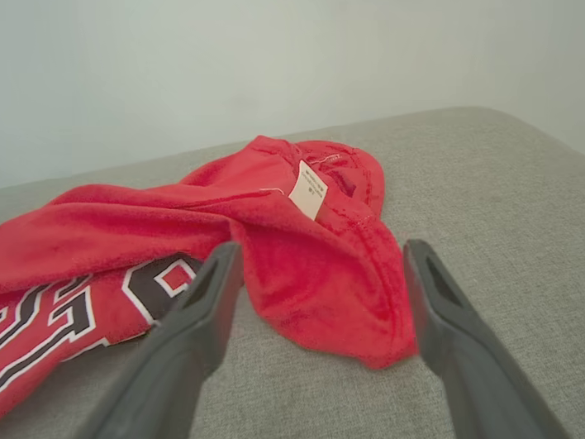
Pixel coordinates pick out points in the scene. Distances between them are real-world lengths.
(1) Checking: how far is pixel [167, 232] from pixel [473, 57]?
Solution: 0.580 m
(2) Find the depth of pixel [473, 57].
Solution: 0.608 m
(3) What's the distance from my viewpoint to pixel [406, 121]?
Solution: 0.459 m
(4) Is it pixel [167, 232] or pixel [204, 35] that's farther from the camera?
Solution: pixel [204, 35]
